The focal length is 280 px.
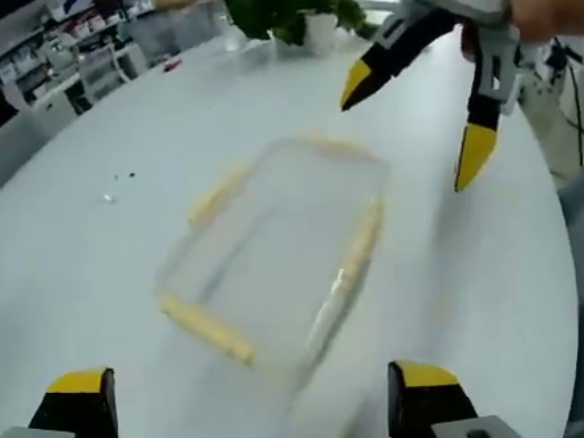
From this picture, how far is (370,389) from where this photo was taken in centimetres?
16.0

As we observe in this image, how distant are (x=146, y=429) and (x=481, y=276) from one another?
29.9 cm

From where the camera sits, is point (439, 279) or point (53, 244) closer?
point (439, 279)

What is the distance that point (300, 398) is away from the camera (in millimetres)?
161

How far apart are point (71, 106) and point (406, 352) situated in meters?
2.985

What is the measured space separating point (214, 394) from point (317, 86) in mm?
503

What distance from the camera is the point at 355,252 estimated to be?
161 mm

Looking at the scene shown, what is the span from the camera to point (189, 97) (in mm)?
546

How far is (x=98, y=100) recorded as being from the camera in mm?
2151

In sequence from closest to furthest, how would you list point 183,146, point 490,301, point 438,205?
point 490,301, point 438,205, point 183,146

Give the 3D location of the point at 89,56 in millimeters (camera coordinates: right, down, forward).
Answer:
(-1878, -1665, 1880)

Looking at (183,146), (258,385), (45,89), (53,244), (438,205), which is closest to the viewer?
(258,385)

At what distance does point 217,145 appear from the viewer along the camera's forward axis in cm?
38.1

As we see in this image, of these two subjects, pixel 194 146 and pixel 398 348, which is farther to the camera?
pixel 194 146

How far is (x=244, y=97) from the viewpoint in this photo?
0.489m

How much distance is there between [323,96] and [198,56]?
0.675 metres

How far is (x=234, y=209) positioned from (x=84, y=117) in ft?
2.482

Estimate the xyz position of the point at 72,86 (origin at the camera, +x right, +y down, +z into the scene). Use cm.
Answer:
(-200.0, -132.5, 184.7)

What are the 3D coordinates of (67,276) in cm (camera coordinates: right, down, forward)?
(-26.0, 6.4, 24.7)

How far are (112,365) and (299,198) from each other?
0.239 m

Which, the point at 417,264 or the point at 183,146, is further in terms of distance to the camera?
the point at 183,146

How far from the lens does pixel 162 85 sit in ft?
2.197

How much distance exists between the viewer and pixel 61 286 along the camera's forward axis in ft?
0.782
